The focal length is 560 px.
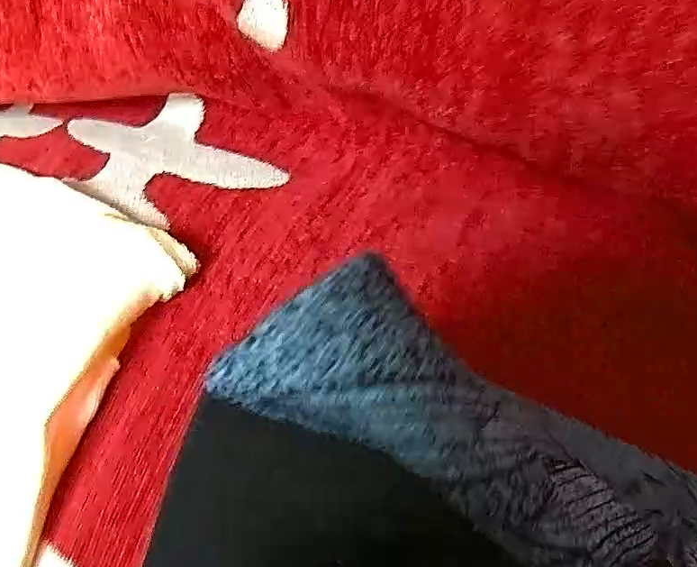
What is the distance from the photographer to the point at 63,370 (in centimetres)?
20.5

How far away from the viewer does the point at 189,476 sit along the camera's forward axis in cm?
13.6

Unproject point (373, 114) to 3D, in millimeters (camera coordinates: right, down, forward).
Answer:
(9, -85, 271)

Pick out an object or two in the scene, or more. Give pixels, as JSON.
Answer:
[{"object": "red blanket", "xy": [667, 81]}]

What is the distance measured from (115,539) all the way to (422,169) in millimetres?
200

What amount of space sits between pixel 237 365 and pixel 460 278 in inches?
4.42

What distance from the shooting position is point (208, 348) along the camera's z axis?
0.697 feet

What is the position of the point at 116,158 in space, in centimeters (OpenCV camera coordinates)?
(-12.6, -7.2, 27.8)

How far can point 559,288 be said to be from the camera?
21.2 centimetres

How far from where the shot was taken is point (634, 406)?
0.601 feet

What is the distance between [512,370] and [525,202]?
0.266 feet

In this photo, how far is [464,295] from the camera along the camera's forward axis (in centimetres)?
21.4

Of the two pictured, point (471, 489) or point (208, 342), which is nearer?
point (471, 489)

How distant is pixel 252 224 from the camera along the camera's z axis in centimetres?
24.3

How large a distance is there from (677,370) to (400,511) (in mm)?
134

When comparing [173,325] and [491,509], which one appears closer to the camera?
[491,509]

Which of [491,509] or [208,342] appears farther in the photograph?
[208,342]

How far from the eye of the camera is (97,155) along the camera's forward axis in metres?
0.28
